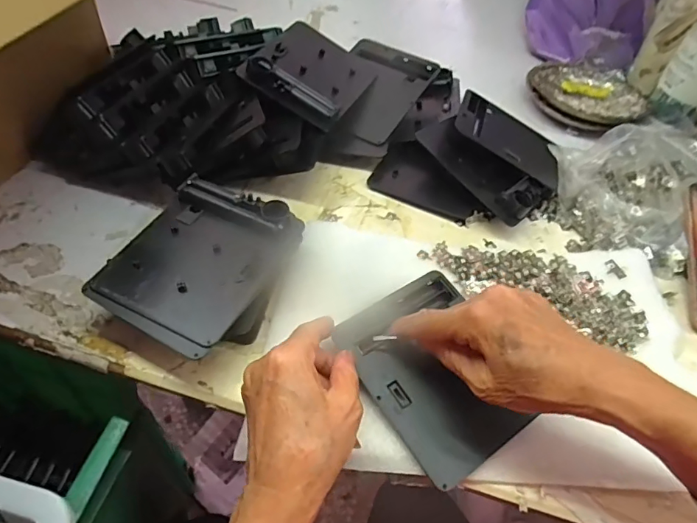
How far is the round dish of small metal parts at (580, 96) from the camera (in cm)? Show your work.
Endpoints: (526, 81), (648, 110)
Physical size ≈ 16.3 cm
Size in the image = √((648 - 526)² + (110 - 81)²) = 125 px
Focal length ≈ 480 px
Depth = focal length · physical size / size in the image = 480 · 16.3 / 125 = 62.6 cm
